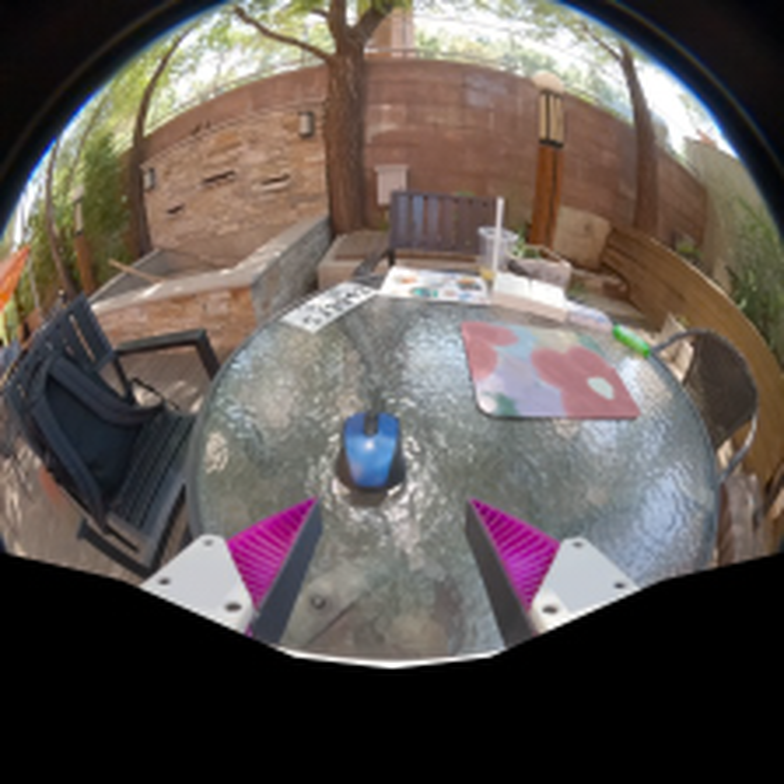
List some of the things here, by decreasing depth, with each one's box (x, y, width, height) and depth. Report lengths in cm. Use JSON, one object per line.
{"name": "white box", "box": [374, 164, 36, 42], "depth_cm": 252.1}
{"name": "brown wooden bench", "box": [354, 192, 143, 88], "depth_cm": 111.5}
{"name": "white printed paper", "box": [382, 266, 104, 38], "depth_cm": 58.5}
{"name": "clear plastic cup", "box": [476, 228, 42, 56], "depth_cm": 56.2}
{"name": "white box", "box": [490, 273, 77, 49], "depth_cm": 52.1}
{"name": "white printed paper", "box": [280, 284, 98, 48], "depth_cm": 48.9}
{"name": "green marker", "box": [612, 326, 39, 31], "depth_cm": 45.3}
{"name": "floral mouse pad", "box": [462, 322, 178, 98], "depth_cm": 38.9}
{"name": "blue computer mouse", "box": [336, 413, 70, 81], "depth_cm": 24.9}

